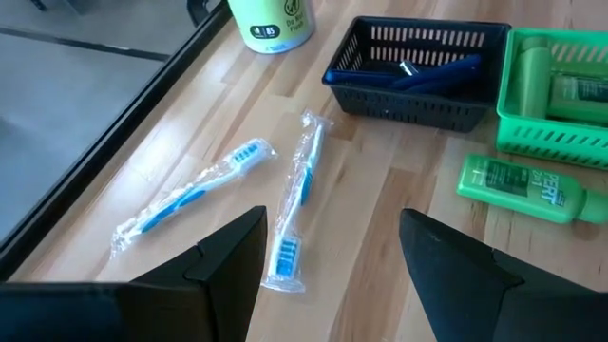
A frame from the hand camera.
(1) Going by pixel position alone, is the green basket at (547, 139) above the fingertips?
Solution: yes
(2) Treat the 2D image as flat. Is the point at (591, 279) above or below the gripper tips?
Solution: below
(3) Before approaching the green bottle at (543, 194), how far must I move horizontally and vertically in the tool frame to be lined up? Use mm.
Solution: 171 millimetres right and 39 millimetres down
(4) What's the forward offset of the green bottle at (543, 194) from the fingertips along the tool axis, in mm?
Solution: 117 millimetres
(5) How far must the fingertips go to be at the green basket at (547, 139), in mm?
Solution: 230 millimetres
